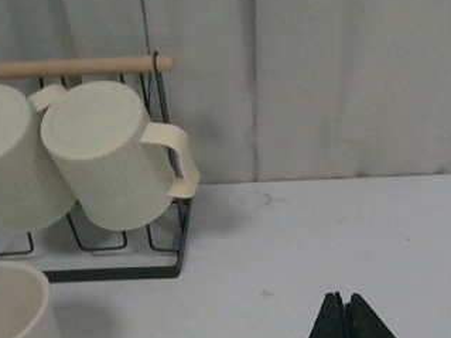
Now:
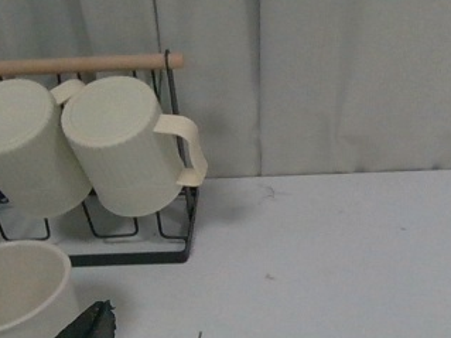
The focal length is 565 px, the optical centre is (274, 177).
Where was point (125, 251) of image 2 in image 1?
[113, 265]
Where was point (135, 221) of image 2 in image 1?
[123, 234]
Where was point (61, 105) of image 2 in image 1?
[41, 113]
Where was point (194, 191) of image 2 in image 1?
[186, 201]
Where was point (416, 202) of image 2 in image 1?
[421, 210]
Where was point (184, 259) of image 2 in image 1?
[176, 274]
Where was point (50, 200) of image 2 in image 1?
[31, 213]
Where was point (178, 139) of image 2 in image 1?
[167, 149]
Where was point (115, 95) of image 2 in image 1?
[98, 103]
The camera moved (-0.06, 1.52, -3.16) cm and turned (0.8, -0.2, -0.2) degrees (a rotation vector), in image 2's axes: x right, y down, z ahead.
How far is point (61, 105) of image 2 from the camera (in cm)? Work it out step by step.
Match in image 1: (41, 113)
Lens distortion: small
With the camera's turn undone = (41, 113) rotated by (-0.8, 0.2, 0.2) degrees = (44, 120)
Shift in x = 44 - 61 = -17 px
Pixels from centre = 44 - 274 = -230 px
Depth = (focal length * move right - pixels from centre * move ahead) / shift = (565 * (-0.06) - (-230) * (-3.16)) / (-17) = (-33.9 - 726.8) / (-17) = -760.7 / (-17) = 44.7 cm
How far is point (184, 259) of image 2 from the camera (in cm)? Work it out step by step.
Match in image 1: (176, 274)
Lens distortion: small
With the camera's turn undone = (176, 274) rotated by (-0.8, 0.2, 0.2) degrees = (177, 282)
Shift in y = 282 - 259 = 23 px
Pixels from centre = 282 - 177 = 105 px
Depth = (focal length * move down - pixels from centre * move ahead) / shift = (565 * 1.52 - 105 * (-3.16)) / 23 = (858.8 - (-331.8)) / 23 = 1190.6 / 23 = 51.8 cm
